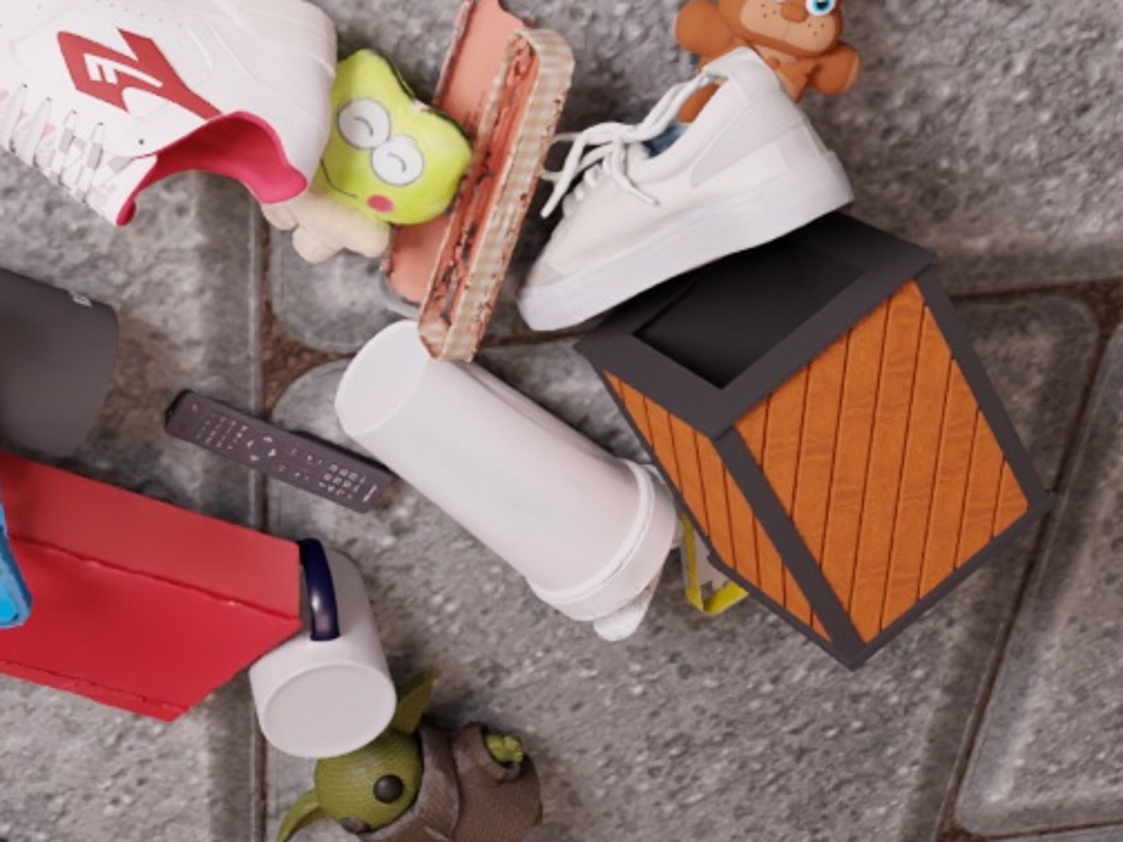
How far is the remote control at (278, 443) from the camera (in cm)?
114.3
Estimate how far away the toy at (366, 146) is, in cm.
100.9
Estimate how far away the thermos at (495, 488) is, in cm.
113.7
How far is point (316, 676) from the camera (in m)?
1.141
